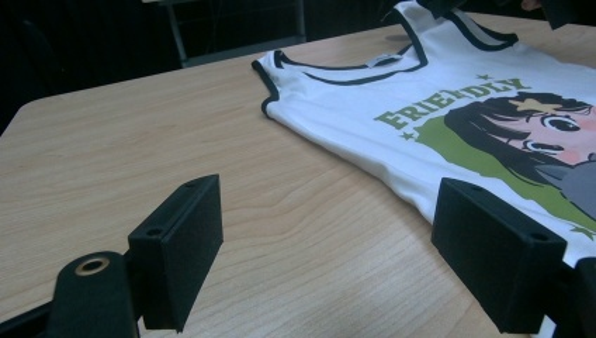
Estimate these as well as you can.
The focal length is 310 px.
For this image, determine the depth of the surface at 428,55. Answer in mm. No need to be exact. Tell me briefly.
That's 397 millimeters.
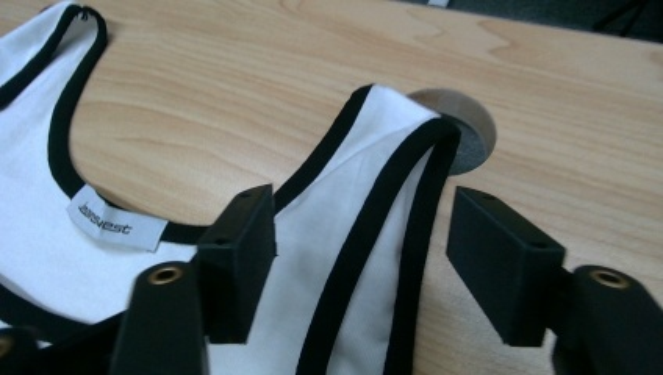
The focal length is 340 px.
For this image, determine the depth of the surface at 573,55. Answer in mm. No need to be exact. Tell me briefly.
That's 167 millimeters.
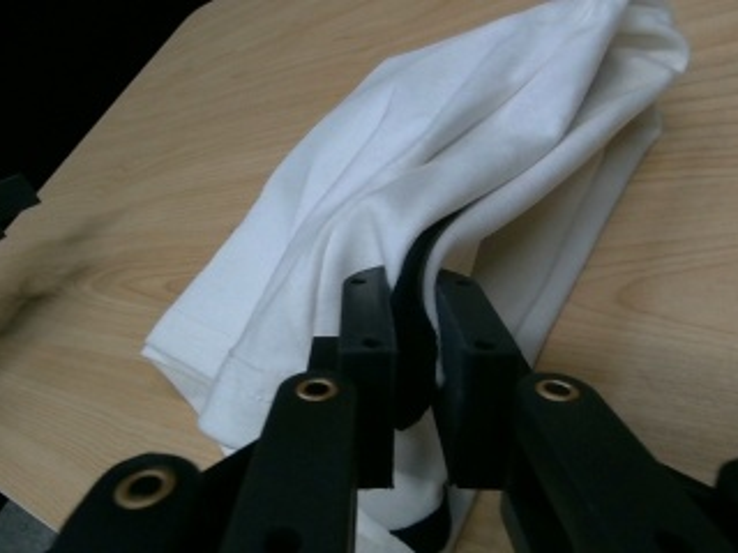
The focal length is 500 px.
For this image, determine the depth of the surface at 192,28. Answer in mm. No need to be exact. Tell me briefly.
That's 654 millimeters.
